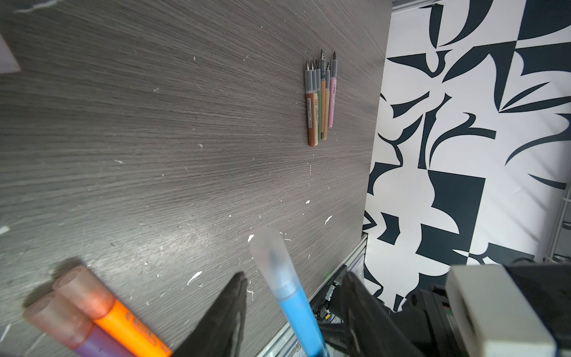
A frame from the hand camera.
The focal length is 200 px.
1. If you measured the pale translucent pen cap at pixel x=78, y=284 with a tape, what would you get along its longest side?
3.8 cm
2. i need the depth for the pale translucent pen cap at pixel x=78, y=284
12.9 cm
